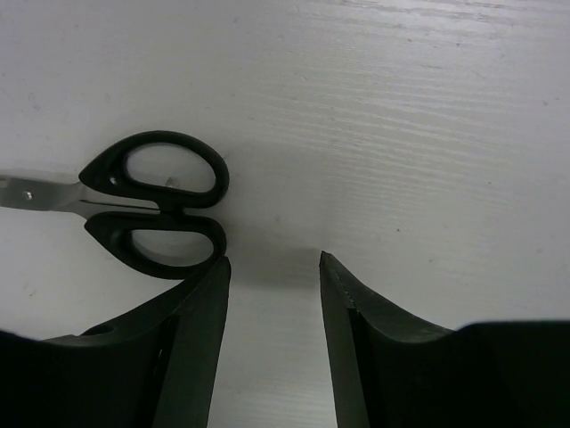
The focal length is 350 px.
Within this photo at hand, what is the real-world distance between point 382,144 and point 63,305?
0.170 m

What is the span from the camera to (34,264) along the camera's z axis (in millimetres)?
167

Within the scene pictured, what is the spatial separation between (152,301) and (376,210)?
96 millimetres

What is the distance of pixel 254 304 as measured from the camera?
16.8 cm

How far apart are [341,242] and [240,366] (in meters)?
0.085

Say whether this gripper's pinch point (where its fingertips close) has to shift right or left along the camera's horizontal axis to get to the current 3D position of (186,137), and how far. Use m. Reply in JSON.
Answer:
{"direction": "left", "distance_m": 0.035}

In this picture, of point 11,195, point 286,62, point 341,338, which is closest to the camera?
point 341,338

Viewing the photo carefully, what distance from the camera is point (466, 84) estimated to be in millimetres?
132

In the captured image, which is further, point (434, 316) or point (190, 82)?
point (434, 316)

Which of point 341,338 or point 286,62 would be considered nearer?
point 341,338

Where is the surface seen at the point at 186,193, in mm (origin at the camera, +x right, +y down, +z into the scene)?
(-42, -9, 147)

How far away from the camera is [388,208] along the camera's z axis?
0.149 m

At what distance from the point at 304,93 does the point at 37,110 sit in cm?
10.9

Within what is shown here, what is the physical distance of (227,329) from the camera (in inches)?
6.83

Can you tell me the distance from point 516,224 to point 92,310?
7.93 inches

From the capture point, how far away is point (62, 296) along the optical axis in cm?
17.2

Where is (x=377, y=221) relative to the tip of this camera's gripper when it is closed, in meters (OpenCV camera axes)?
(0.044, -0.017, 0.002)

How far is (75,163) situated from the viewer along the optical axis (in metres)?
0.150

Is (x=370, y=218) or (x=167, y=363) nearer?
(x=167, y=363)

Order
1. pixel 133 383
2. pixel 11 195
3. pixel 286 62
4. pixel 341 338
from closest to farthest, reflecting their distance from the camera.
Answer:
1. pixel 133 383
2. pixel 341 338
3. pixel 286 62
4. pixel 11 195

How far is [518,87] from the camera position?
0.131 m

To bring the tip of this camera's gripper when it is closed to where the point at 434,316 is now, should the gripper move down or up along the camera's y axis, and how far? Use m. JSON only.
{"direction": "down", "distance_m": 0.028}

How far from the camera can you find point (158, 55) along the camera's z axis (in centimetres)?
13.4

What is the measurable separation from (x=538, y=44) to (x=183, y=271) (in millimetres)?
167

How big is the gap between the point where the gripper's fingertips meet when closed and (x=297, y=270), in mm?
16

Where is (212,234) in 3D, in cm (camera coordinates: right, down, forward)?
(-3.2, 0.8, 15.1)

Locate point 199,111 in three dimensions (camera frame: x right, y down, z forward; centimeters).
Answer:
(-3.5, -4.2, 14.0)
